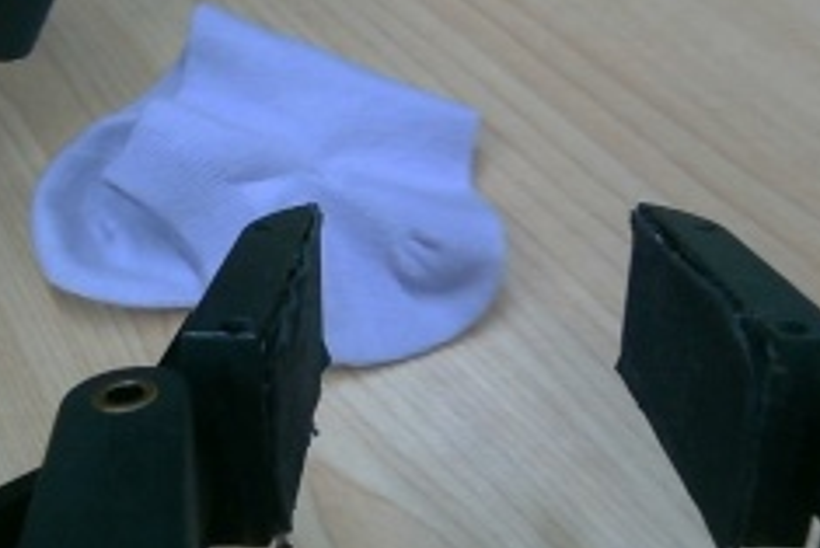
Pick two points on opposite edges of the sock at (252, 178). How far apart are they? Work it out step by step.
Real span ≈ 11.5 cm
Edge pixels: (80, 134), (503, 242)
Span in pixels = sqrt((503 - 80)^2 + (242 - 134)^2) = 437 px
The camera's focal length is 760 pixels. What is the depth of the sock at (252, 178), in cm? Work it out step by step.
Depth = focal length * real span / span in pixels = 760 * 11.5 / 437 = 20.0 cm
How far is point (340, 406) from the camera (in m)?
0.17
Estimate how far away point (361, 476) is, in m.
0.16
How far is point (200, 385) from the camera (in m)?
0.07
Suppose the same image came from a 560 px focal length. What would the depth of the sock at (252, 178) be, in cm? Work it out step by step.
Depth = focal length * real span / span in pixels = 560 * 11.5 / 437 = 14.7 cm
